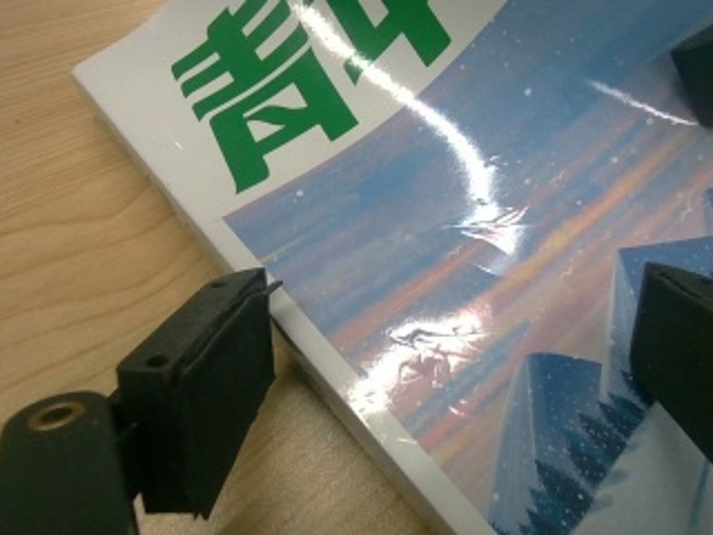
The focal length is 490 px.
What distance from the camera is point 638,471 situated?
0.081m

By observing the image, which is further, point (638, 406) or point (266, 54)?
point (266, 54)

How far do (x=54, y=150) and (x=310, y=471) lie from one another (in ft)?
0.396

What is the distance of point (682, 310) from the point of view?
2.90 inches

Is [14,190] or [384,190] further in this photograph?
[14,190]

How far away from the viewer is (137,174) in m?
0.145

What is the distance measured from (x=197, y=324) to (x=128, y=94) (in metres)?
0.099

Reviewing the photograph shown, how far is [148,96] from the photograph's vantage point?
0.142 metres

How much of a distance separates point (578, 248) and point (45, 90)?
0.170 metres

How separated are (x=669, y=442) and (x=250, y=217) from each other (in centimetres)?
9.6

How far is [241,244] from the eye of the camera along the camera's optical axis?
10.8cm

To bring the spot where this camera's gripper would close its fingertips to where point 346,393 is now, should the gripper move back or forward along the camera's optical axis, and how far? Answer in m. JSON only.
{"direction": "back", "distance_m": 0.022}

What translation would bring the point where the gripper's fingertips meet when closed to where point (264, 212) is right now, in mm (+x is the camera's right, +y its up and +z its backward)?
(-41, 20, -2)

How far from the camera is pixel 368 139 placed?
12.6 cm

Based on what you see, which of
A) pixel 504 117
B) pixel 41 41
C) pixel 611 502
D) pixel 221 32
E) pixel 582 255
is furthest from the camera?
pixel 41 41

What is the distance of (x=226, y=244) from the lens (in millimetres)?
108

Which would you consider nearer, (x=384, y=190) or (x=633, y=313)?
(x=633, y=313)

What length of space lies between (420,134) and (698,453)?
0.094 metres

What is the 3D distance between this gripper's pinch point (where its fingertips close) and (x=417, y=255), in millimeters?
15

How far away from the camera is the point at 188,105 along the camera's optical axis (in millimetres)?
138

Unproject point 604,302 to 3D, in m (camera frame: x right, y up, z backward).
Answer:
(0.052, -0.007, -0.096)

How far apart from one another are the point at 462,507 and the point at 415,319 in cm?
3.5

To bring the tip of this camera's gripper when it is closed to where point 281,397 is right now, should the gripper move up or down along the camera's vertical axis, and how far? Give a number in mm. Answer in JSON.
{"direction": "down", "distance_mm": 21}

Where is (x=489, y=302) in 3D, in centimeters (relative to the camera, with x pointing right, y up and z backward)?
(2.8, -0.7, -9.8)

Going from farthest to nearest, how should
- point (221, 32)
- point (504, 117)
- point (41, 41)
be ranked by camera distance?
point (41, 41), point (221, 32), point (504, 117)

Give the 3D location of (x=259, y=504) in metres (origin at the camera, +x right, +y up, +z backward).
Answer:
(-0.019, -0.048, -0.099)

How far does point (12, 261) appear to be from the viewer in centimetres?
12.9
